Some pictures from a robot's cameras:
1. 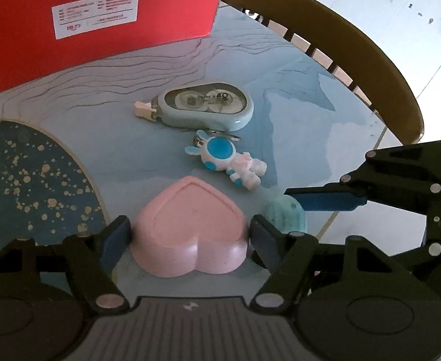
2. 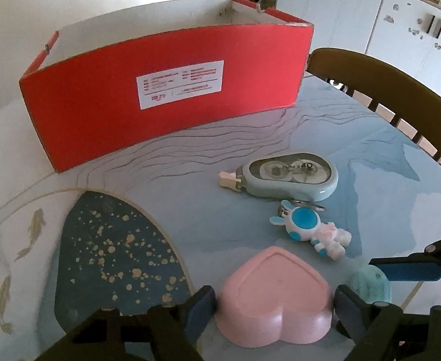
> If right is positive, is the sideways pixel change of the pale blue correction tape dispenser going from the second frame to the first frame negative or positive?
negative
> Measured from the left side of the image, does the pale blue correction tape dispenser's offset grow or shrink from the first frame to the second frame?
grow
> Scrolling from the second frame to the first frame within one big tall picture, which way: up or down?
down
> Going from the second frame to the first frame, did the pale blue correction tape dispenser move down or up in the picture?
up
